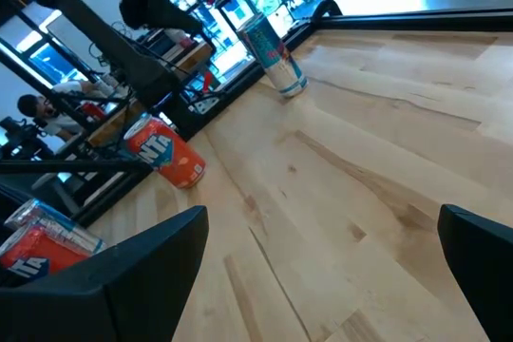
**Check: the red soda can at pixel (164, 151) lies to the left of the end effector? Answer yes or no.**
yes

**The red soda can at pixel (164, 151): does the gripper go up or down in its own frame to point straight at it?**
down

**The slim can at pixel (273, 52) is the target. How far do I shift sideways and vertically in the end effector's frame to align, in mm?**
left 51 millimetres; up 59 millimetres

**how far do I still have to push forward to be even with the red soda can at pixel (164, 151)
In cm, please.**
36.1 centimetres

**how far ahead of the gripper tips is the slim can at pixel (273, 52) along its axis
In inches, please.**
17.3 inches

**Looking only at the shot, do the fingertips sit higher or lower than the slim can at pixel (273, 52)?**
lower

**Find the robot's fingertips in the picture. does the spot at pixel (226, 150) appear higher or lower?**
higher

